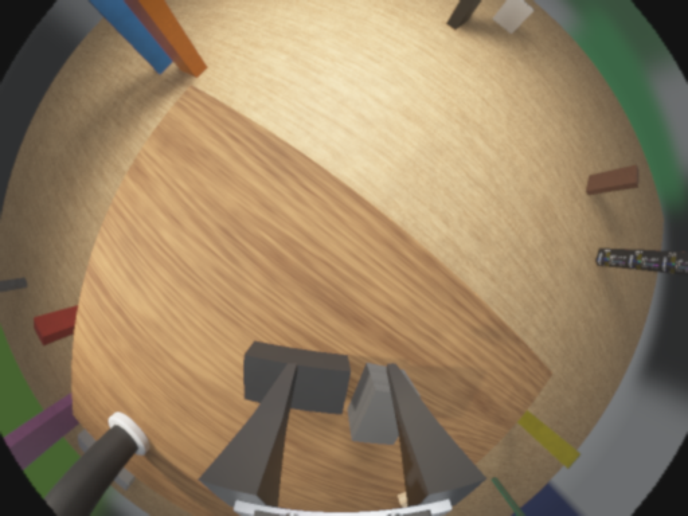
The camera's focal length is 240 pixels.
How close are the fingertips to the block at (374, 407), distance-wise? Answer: I'd put it at 0.083 m.
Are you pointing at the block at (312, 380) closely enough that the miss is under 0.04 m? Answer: No
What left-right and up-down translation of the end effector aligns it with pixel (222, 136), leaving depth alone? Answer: Slide 0.134 m to the left and 0.180 m up.
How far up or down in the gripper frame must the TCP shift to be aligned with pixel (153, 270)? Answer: It's 0.034 m up.
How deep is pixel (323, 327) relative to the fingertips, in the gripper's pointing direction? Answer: About 0.089 m, forward only.
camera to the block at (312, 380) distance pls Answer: 0.204 m from the camera.
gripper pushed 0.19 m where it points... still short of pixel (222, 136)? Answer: No
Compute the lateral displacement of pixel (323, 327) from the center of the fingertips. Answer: For pixel (323, 327): 0.019 m to the left.
